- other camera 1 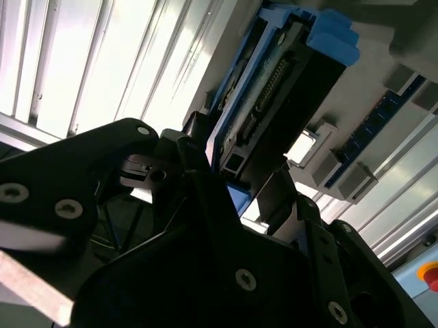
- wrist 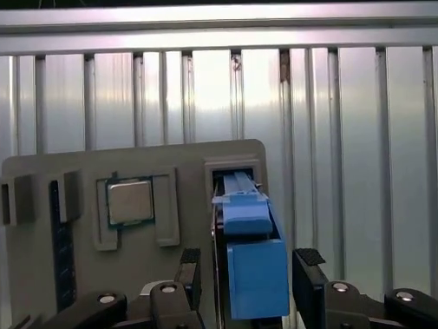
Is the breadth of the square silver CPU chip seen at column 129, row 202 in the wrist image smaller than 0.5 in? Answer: no
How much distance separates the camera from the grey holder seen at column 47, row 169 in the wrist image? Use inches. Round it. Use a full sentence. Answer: Relative to the camera, the grey holder seen at column 47, row 169 in the wrist image sits at a depth of 11 in.
